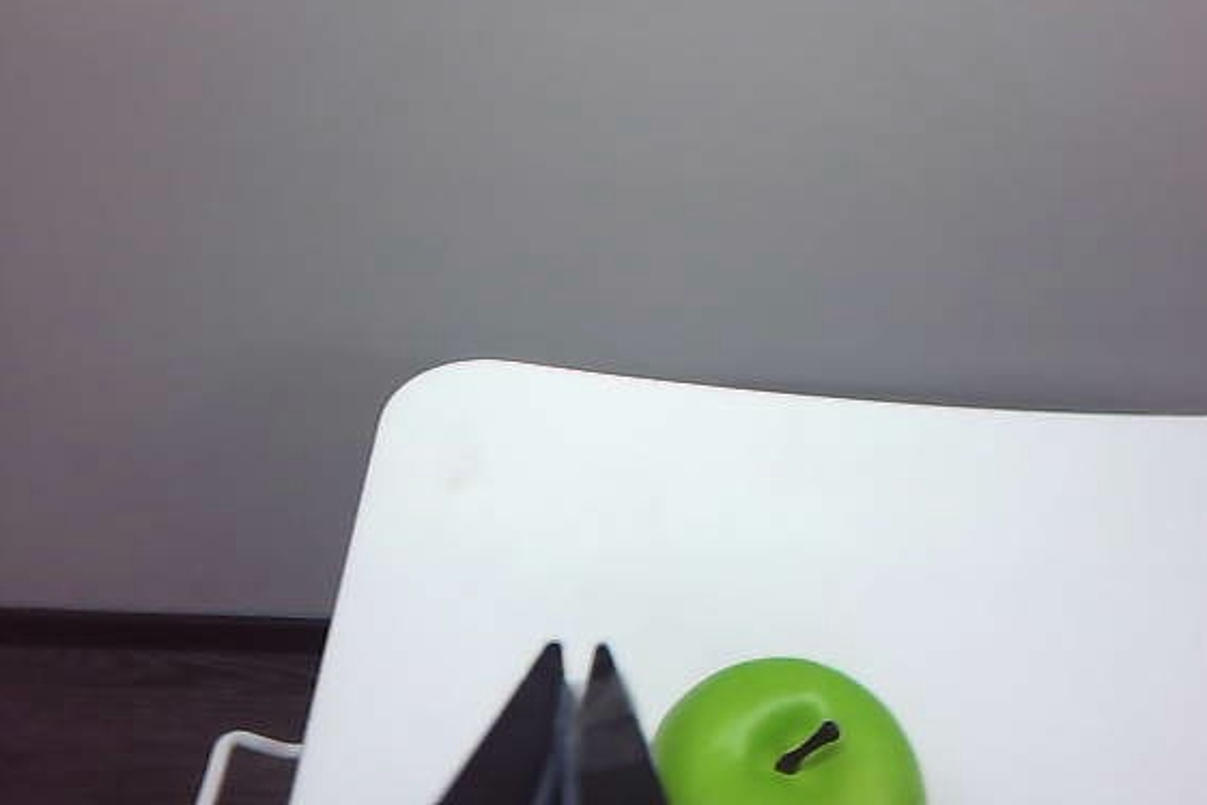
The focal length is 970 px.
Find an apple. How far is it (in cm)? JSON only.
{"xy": [790, 743], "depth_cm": 26.9}
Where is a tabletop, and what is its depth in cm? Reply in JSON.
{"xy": [865, 506], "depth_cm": 44.3}
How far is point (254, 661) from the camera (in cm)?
110.4
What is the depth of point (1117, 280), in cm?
88.9
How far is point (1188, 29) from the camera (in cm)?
75.4
